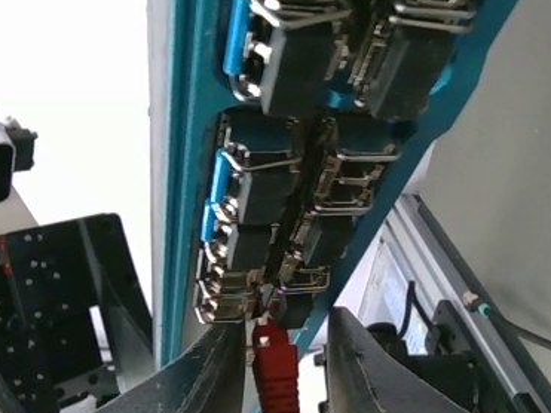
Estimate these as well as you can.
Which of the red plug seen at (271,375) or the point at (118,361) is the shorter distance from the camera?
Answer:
red plug seen at (271,375)
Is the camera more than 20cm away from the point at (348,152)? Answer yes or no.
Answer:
no
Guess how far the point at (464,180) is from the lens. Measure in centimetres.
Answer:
60.9
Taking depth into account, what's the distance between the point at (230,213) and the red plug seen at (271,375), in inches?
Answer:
2.1
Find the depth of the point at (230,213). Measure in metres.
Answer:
0.091
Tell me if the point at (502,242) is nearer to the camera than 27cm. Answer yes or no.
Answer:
no
